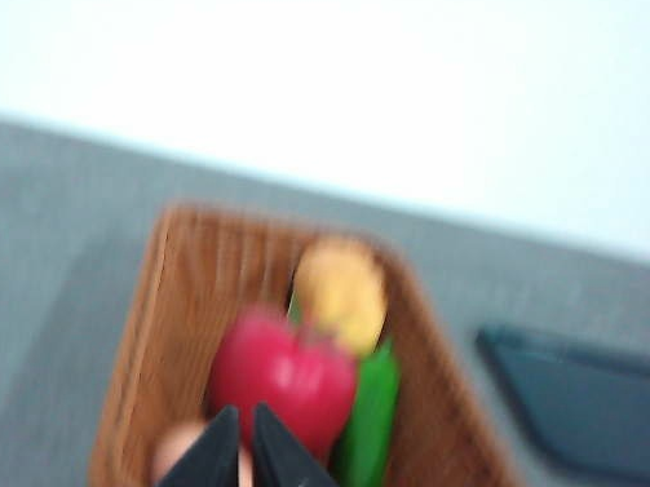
How far should the end effector advance along its axis to be level with the orange-yellow fruit seen at (340, 291), in cm? -> 27.7
does the tomato seen at (282, 373) fall within 40 centimetres of gripper tips -> yes
What's the left-right separation from the fingertips to the orange-yellow fruit seen at (340, 291), in cm? Positive means right. -> +6.5
